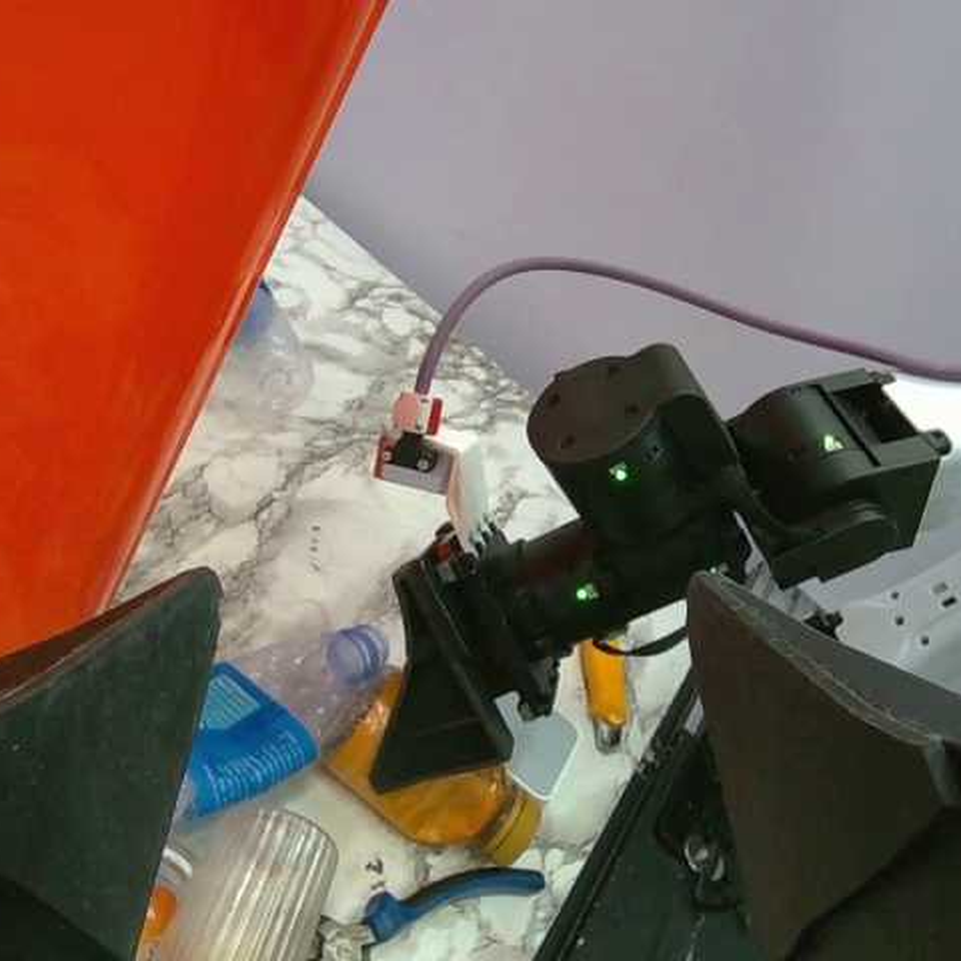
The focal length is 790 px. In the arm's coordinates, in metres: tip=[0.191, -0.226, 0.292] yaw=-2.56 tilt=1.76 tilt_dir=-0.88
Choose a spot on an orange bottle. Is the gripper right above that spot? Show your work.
Orange bottle: at (477, 809)
Spot straight below the gripper: below the picture
Offset right in the picture ≈ 0.135 m
Offset up in the picture ≈ 0.114 m
Picture right, in the arm's axes = (cos(yaw), sin(yaw)) = (cos(-2.56), sin(-2.56)) = (-0.836, -0.549)
Picture up, in the arm's axes = (-sin(yaw), cos(yaw)) = (0.549, -0.836)
Move = offset right * picture right + offset up * picture up = 0.135 * (-0.836, -0.549) + 0.114 * (0.549, -0.836) = (-0.050, -0.169) m
New position = tip + move = (0.191, -0.226) + (-0.050, -0.169) = (0.141, -0.395) m
Distance to move = sqrt((-0.050)^2 + (-0.169)^2) = 0.176 m
Lined up (within 0.02 m)? 0.176 >= 0.02, so no
